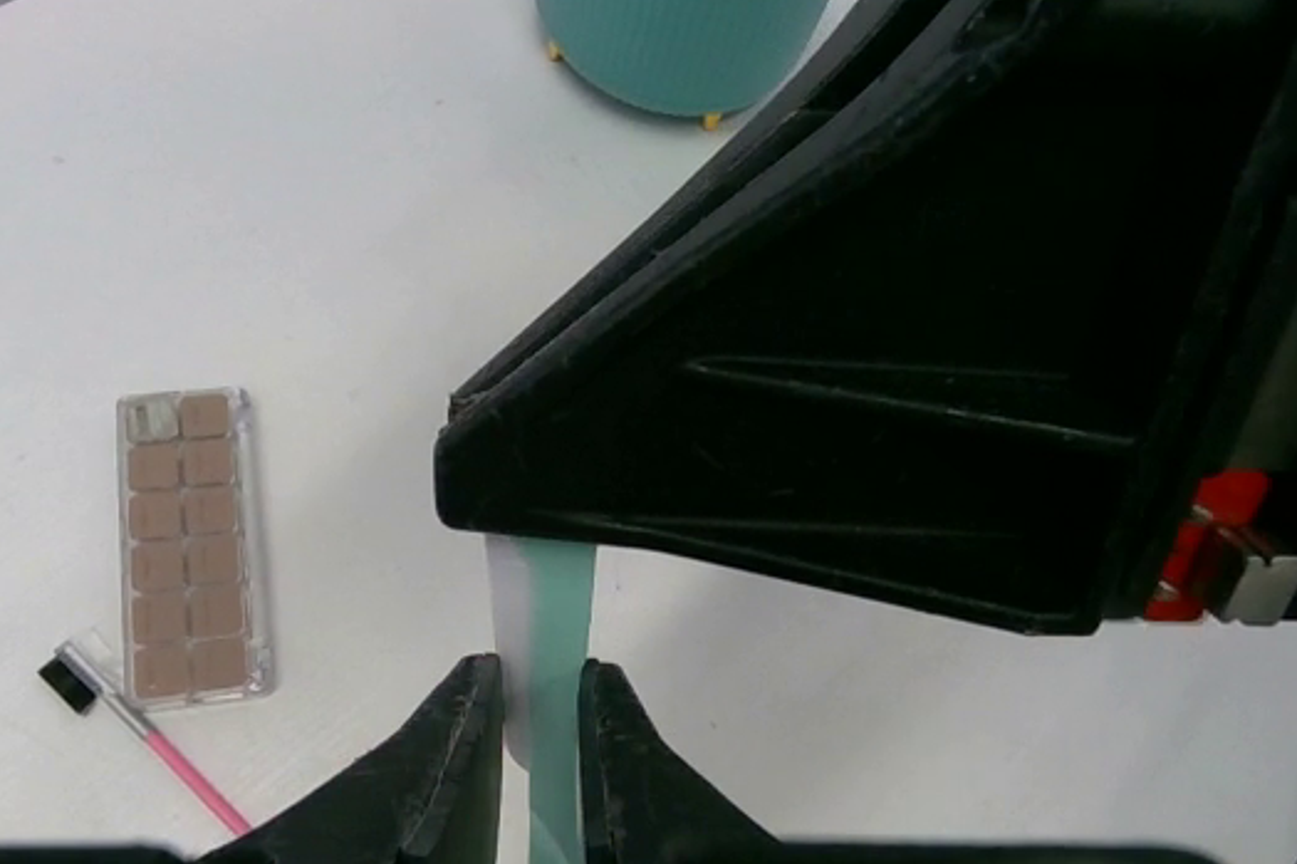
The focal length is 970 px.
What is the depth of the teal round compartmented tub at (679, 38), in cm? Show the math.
Actual size ≈ 12.1 cm
Opposite edges: (553, 44), (805, 44)
Size in the image = 805 - 553 = 252 px
Distance from the camera = focal length × actual size / size in the image = 970 × 12.1 / 252 = 46.6 cm
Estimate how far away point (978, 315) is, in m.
0.102
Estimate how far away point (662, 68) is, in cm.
45.0
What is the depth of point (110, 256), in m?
0.419
